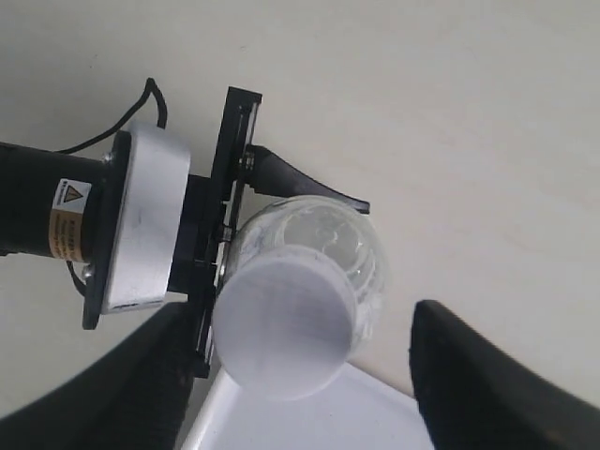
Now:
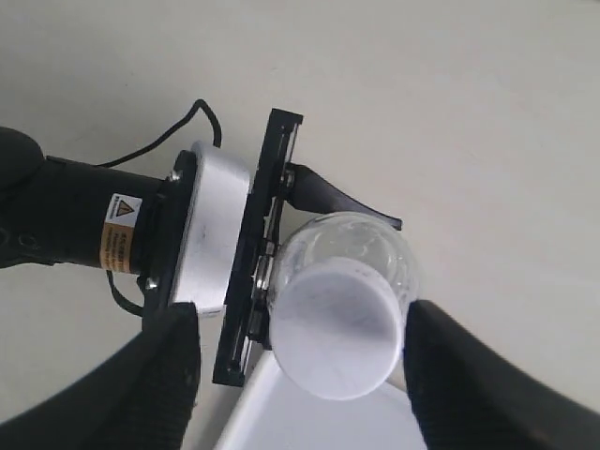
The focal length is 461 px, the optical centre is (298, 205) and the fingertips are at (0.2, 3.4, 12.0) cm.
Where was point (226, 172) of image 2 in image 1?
[164, 152]
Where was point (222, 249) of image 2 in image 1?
[162, 235]
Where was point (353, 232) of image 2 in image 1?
[314, 216]
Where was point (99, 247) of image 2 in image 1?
[48, 234]
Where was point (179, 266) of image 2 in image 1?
[114, 253]
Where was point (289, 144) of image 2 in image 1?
[249, 126]
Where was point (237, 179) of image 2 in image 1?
[177, 159]
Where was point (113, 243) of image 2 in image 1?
[62, 230]
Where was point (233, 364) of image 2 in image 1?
[198, 354]
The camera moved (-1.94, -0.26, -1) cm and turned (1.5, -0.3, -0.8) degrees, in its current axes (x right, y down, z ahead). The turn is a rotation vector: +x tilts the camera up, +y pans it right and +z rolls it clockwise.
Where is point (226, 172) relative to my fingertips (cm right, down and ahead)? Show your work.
Match in image 1: (164, 152)
Lens distortion: small
Without the rotation = (164, 152) rotated by (-1.5, 0.3, 0.8) degrees = (168, 162)
Disparity in x = 168 - 226 = -58 px
Pixels from centre = 168 - 298 = -130 px
Depth = (focal length * move right - pixels from centre * move ahead) / disparity = (461 * (-1.94) - (-130) * (-1)) / (-58) = (-894.34 - 130) / (-58) = -1024.34 / (-58) = 17.7 cm
Right of the camera = (x - centre x) * depth / focal length = (226 - 298) * 17.7 / 461 = -2.8 cm
Down from the camera = (y - centre y) * depth / focal length = (172 - 205) * 17.7 / 461 = -1.3 cm
From the fingertips = (right, down, depth) - fingertips = (-2.8, -1.3, 17.7) - (0.2, 3.4, 12.0) = (-3.0, -4.7, 5.7) cm
Would the fingertips close on that exact spot? no
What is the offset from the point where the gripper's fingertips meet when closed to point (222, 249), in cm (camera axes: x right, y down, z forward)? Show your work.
Match in image 1: (162, 235)
Lens distortion: small
Without the rotation = (162, 235) rotated by (-1.5, 0.3, 0.8) degrees = (164, 245)
Disparity in x = 164 - 222 = -58 px
Pixels from centre = 164 - 298 = -134 px
Depth = (focal length * move right - pixels from centre * move ahead) / disparity = (461 * (-1.94) - (-134) * (-1)) / (-58) = (-894.34 - 134) / (-58) = -1028.34 / (-58) = 17.7 cm
Right of the camera = (x - centre x) * depth / focal length = (222 - 298) * 17.7 / 461 = -2.9 cm
Down from the camera = (y - centre y) * depth / focal length = (249 - 205) * 17.7 / 461 = 1.7 cm
From the fingertips = (right, down, depth) - fingertips = (-2.9, 1.7, 17.7) - (0.2, 3.4, 12.0) = (-3.1, -1.7, 5.7) cm
Would the fingertips close on that exact spot? no
